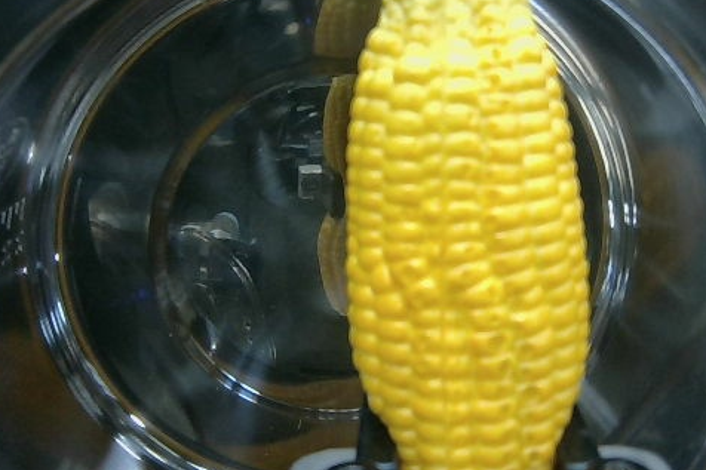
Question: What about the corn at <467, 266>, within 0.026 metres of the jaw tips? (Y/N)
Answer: N

